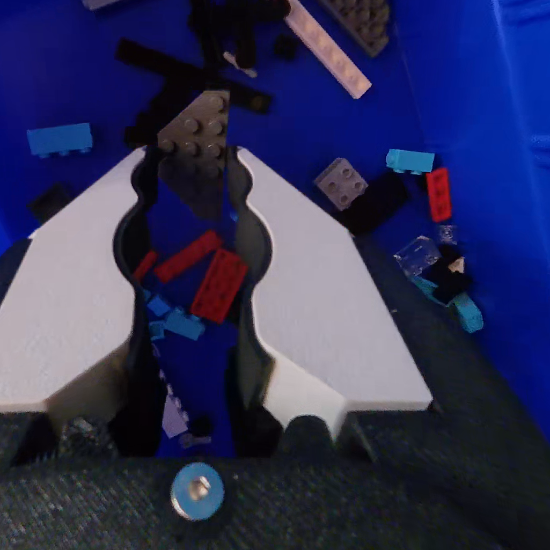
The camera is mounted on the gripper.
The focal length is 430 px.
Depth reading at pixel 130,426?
0.196 m
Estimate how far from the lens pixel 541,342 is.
0.201 m
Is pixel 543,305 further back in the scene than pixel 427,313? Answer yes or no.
Yes
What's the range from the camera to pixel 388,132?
0.190 m
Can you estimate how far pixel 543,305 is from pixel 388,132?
0.087 m
